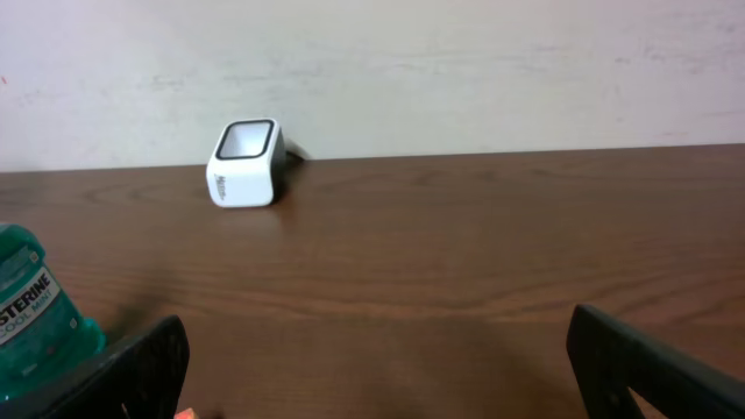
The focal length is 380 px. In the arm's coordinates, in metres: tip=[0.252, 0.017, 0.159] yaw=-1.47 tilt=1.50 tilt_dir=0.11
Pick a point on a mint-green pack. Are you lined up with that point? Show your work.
Mint-green pack: at (50, 338)
Spot straight below the gripper: below the image
Offset right in the image: about -0.235 m
Offset up in the image: about 0.117 m
Image right, in the arm's axes = (cos(yaw), sin(yaw)) = (cos(-1.47), sin(-1.47)) = (0.101, -0.995)
Image up, in the arm's axes = (-sin(yaw), cos(yaw)) = (0.995, 0.101)
Move = offset right * image right + offset up * image up = -0.235 * (0.101, -0.995) + 0.117 * (0.995, 0.101) = (0.093, 0.246) m
New position = tip + move = (0.252, 0.017) + (0.093, 0.246) = (0.345, 0.263) m
Distance to move = sqrt(0.093^2 + 0.246^2) = 0.263 m
Lined up (within 0.02 m)? 0.263 >= 0.02, so no
